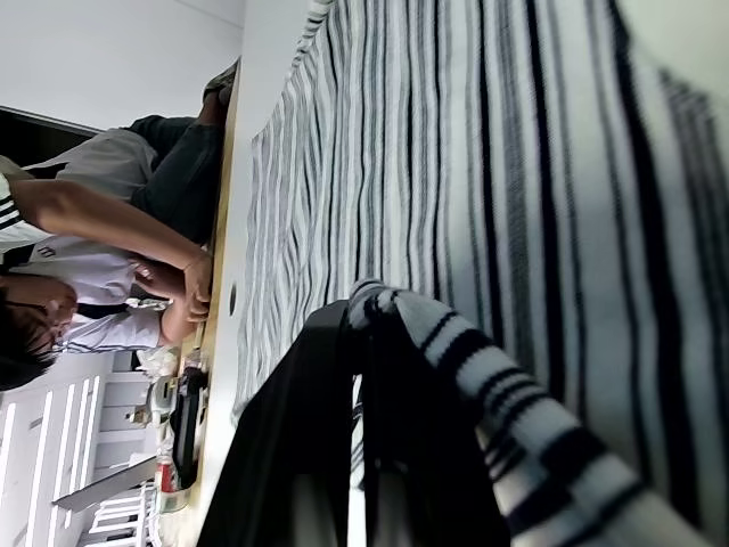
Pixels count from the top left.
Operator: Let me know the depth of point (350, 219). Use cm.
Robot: 15.7 cm
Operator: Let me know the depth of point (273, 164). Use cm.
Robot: 30.4 cm
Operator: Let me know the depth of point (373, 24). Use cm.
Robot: 17.2 cm
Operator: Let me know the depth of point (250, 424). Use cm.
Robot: 6.0 cm
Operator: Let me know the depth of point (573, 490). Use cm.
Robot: 6.4 cm
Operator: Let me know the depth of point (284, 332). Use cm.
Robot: 22.5 cm
